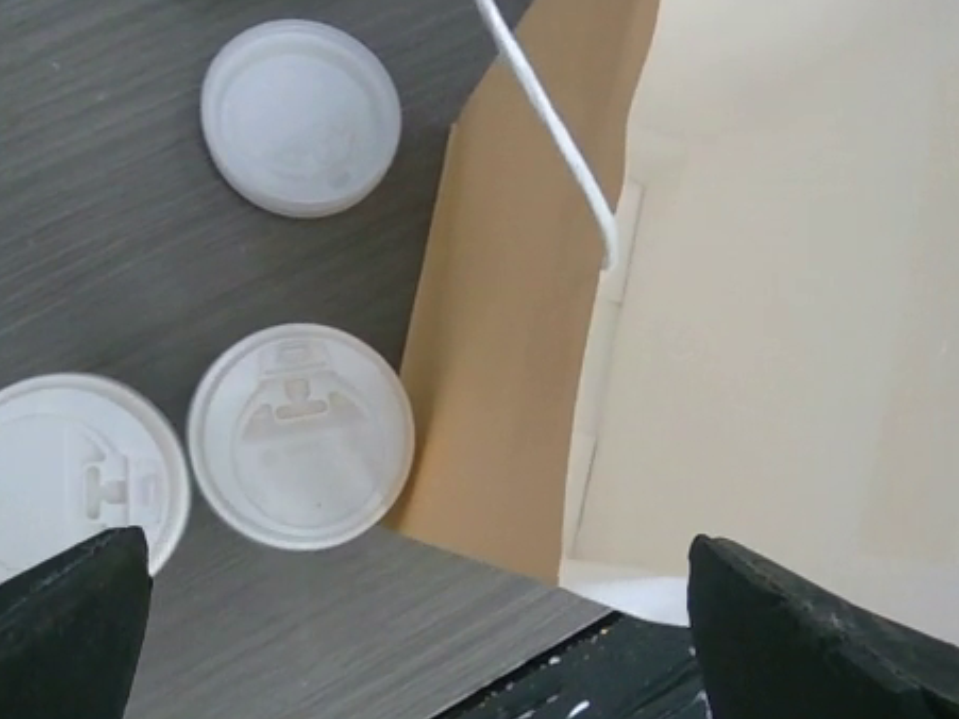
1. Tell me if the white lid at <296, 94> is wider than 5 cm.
Yes
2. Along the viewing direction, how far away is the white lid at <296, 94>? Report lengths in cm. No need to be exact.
43
